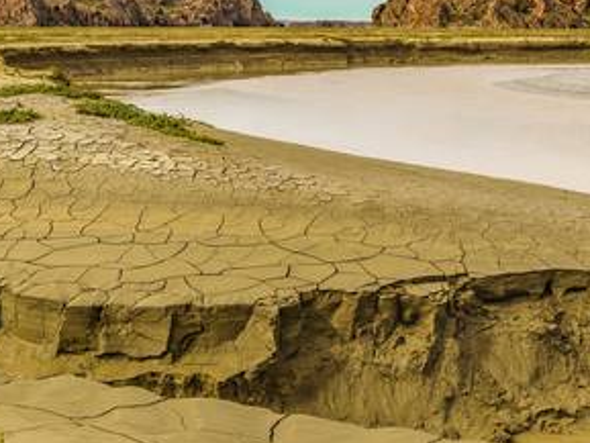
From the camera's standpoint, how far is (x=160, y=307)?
6.97 m

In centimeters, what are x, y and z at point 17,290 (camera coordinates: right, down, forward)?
(-221, 54, 725)

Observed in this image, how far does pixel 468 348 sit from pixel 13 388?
342cm

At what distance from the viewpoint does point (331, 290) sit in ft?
24.0

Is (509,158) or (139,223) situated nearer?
(139,223)

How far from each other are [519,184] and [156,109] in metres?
13.9

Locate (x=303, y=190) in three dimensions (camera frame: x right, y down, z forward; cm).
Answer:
(9, -37, 1084)

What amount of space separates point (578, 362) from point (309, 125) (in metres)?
14.1

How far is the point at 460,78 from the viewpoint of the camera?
123 feet

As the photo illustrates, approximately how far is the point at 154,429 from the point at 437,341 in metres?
2.56

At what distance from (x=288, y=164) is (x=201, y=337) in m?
6.03

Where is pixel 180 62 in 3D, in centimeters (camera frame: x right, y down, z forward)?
(-595, -828, 4684)

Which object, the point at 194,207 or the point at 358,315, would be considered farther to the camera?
the point at 194,207

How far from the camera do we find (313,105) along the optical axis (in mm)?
26076

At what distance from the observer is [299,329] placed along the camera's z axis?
7071 millimetres

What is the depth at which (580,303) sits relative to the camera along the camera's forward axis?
7.71 m

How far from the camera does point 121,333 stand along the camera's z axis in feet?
22.6

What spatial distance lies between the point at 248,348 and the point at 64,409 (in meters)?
1.58

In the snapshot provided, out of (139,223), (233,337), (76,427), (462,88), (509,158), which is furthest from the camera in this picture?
(462,88)

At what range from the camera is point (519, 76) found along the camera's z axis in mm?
38691

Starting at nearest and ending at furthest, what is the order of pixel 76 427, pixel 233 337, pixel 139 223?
pixel 76 427 < pixel 233 337 < pixel 139 223

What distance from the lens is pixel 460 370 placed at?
7.07m

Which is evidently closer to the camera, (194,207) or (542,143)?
(194,207)
